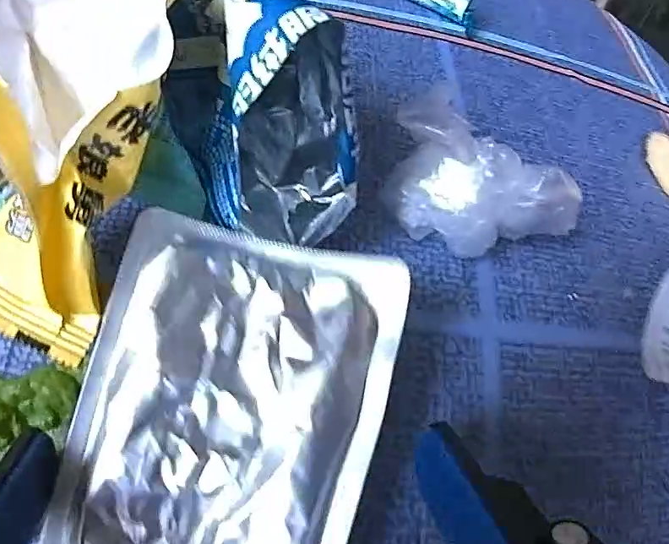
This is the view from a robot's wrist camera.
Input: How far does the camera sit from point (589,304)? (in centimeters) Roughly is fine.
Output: 18 cm
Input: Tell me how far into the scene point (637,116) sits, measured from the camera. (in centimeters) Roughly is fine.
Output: 26 cm
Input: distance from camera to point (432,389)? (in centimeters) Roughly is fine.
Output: 15 cm
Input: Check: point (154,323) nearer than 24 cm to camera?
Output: yes
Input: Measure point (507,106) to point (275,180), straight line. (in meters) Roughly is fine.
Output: 0.15 m
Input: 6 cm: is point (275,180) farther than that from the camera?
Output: yes
